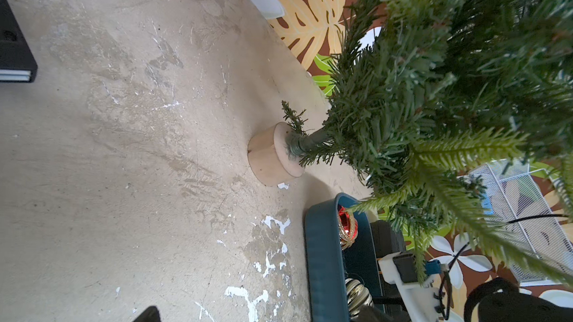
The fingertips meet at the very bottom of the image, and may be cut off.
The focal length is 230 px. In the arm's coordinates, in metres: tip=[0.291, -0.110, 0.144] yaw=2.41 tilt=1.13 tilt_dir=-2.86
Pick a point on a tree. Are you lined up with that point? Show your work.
Tree: at (461, 92)
Where the gripper would land if lowered straight down: (134, 308)
Error right in the image ≈ 0.090 m
Error up in the image ≈ 0.124 m
Image right, in the arm's axes = (cos(yaw), sin(yaw)) = (cos(2.41), sin(2.41)) = (-0.744, 0.668)
Image up, in the arm's axes = (-sin(yaw), cos(yaw)) = (-0.668, -0.744)
Move = error right × image right + error up × image up = 0.090 × (-0.744, 0.668) + 0.124 × (-0.668, -0.744) = (-0.150, -0.032) m
Goal = tip + move = (0.291, -0.110) + (-0.150, -0.032) = (0.141, -0.142) m
Length of the move = √((-0.150)² + (-0.032)²) = 0.153 m
Lined up (within 0.02 m)? 0.153 ≥ 0.02, so no
